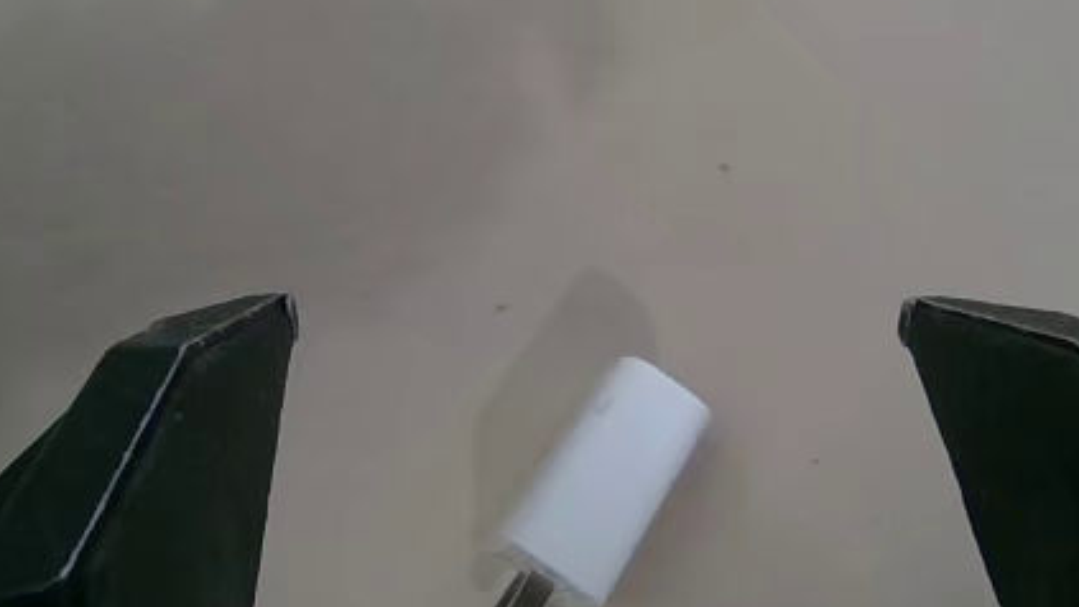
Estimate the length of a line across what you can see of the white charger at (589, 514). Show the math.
Real span: about 2.2 cm
Opposite edges: (536, 480), (637, 546)
Span in the image = sqrt((637 - 536)^2 + (546 - 480)^2) = 121 px
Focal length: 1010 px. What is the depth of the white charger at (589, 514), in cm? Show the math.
Depth = focal length * real span / span in the image = 1010 * 2.2 / 121 = 18.4 cm
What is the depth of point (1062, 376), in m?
0.076
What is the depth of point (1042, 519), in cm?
7.9
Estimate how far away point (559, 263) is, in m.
0.243
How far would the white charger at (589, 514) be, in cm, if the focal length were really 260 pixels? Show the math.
Depth = focal length * real span / span in the image = 260 * 2.2 / 121 = 4.7 cm
